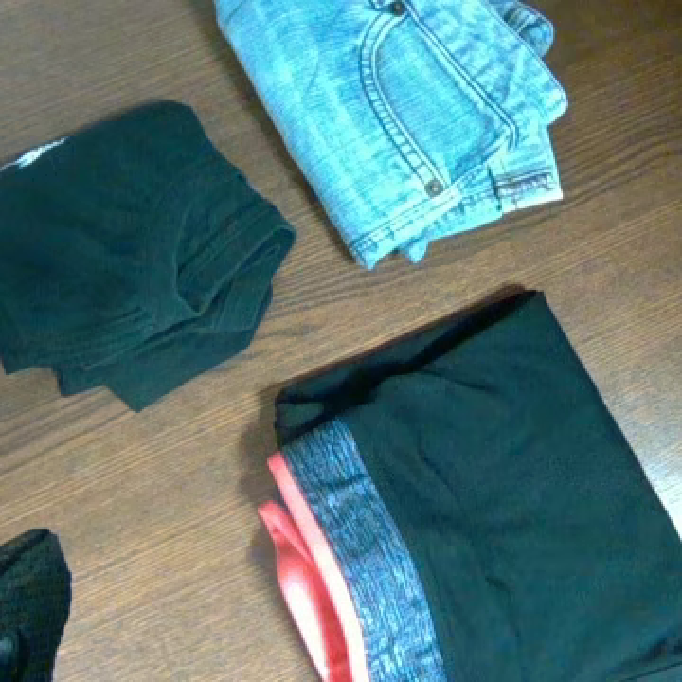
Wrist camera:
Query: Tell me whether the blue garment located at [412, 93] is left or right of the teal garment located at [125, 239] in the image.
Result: Right
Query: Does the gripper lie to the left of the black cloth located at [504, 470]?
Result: Yes
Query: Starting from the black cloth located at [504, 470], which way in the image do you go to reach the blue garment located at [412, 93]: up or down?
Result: Up
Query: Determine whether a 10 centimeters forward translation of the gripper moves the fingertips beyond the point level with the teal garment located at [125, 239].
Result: No
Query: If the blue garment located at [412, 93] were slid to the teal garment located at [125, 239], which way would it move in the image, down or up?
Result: Down
